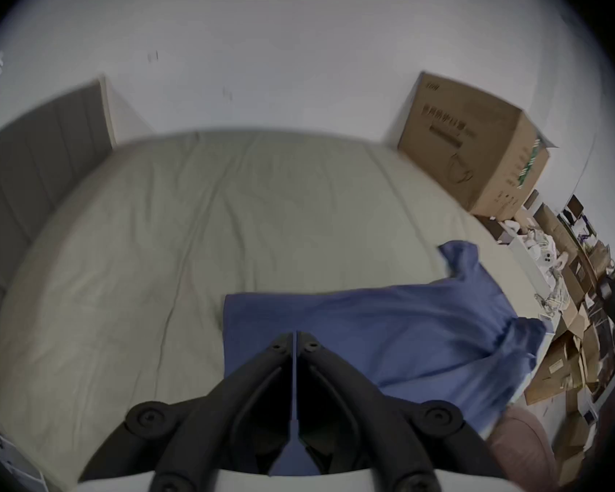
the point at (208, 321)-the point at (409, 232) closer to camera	the point at (208, 321)
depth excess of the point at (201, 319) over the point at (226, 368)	1.3 in
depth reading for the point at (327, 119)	34.5 in
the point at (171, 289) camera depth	9.8 in
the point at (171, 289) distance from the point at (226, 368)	5.5 in
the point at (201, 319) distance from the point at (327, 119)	38.7 in
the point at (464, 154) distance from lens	25.4 in
